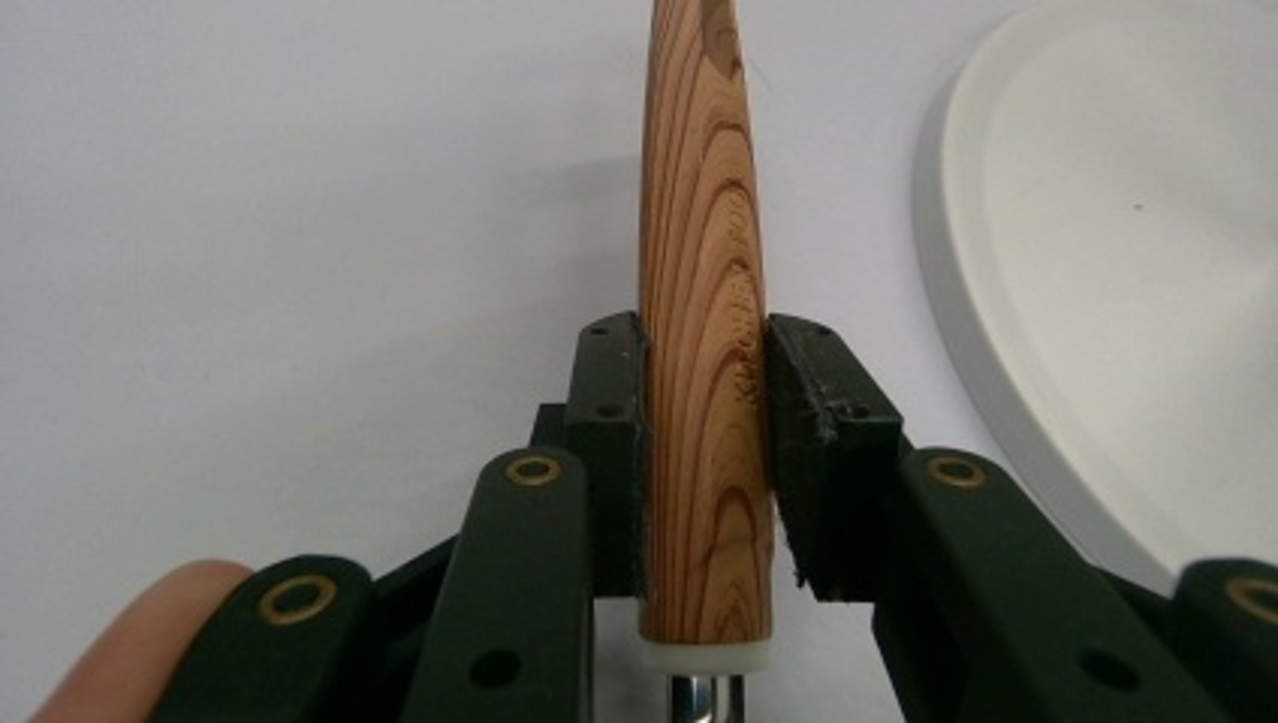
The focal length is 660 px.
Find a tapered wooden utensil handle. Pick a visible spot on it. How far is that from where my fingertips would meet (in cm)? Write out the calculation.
Where the fingertips would meet: pixel (696, 374), depth ≈ 11.2 cm
Tapered wooden utensil handle: pixel (709, 375), depth ≈ 9.6 cm
Ahead = object depth - fingertip depth = 9.6 - 11.2 = -1.6 cm
Right of the fingertips ≈ 0.1 cm
Down from the fingertips ≈ 0.0 cm
Straight-line distance = √(ahead² + right² + down²) = √((-1.6)² + 0.1² + 0.0²) = 1.6 cm
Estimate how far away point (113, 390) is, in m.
0.119
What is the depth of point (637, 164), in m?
0.159
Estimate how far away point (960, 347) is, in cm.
14.8
